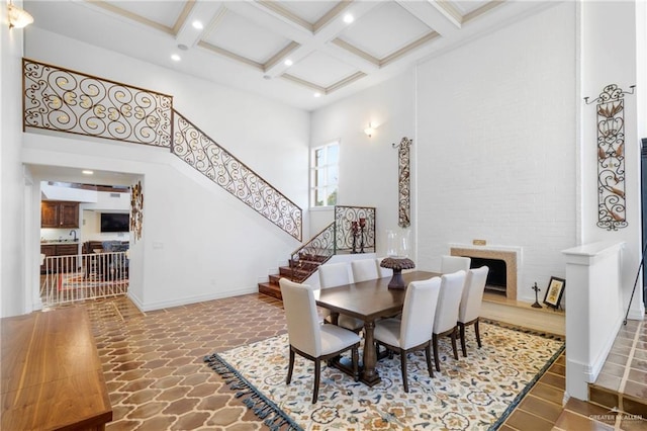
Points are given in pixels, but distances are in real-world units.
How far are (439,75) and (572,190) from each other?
312cm

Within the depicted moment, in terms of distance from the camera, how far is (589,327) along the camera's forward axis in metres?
2.36

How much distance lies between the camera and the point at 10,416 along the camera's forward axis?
39.0 inches

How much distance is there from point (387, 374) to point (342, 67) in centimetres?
608

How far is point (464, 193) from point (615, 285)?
8.12ft

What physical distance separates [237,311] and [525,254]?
489 centimetres

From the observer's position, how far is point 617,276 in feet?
11.5

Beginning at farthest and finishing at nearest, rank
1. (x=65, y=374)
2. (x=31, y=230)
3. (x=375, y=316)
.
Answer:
(x=31, y=230), (x=375, y=316), (x=65, y=374)

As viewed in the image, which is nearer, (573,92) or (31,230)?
(573,92)

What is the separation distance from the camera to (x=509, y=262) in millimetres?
4801

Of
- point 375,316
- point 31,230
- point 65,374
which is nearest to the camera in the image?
point 65,374

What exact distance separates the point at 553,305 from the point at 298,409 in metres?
3.87

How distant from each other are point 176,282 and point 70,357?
454cm

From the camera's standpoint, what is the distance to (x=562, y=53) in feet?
14.3

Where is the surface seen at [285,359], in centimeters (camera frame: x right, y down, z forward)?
(-43, 165, 340)

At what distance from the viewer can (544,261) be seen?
4.49 metres

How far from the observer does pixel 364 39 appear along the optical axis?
560 cm

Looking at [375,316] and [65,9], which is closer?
[375,316]

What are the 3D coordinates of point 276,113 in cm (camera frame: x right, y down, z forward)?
(-131, -282, 826)

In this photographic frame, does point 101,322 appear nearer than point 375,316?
No

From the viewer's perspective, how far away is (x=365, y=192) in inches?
288

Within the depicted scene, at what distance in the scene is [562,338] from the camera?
12.8 feet

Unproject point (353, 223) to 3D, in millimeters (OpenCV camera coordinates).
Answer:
(681, 173, 6781)
